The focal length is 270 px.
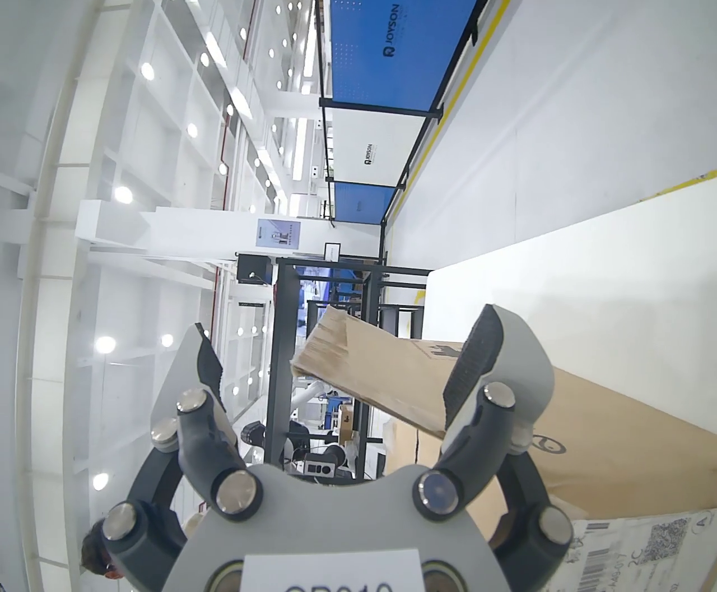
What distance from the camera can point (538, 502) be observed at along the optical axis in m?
0.070

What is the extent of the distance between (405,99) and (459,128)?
0.639 metres

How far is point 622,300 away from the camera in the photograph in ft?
0.748

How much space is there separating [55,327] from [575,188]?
14.082ft

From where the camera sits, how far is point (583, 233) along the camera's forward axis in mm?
272

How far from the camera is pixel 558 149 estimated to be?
103.6cm

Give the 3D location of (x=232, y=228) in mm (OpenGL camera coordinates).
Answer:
(-1849, 1044, -4102)

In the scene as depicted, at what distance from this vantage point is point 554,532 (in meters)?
0.062

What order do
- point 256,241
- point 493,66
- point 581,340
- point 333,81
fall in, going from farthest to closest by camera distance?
point 256,241 → point 333,81 → point 493,66 → point 581,340

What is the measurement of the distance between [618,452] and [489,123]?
195.2 cm

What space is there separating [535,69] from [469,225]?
0.860 metres

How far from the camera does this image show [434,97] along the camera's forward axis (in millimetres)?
2246

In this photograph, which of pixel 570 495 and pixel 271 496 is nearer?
pixel 271 496

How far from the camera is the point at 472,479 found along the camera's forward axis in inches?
2.49

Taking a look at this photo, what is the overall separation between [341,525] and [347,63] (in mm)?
2723

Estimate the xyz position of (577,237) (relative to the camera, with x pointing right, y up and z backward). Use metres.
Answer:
(0.240, 0.065, -0.280)

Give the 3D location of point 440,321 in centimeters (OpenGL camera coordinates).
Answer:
(22.0, -6.3, -69.5)

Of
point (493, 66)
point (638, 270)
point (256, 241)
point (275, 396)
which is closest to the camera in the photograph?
point (638, 270)

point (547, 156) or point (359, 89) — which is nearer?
point (547, 156)

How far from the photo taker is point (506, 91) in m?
1.411

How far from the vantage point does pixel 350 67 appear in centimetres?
205.0

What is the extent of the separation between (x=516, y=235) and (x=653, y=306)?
4.108ft

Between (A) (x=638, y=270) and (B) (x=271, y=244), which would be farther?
(B) (x=271, y=244)
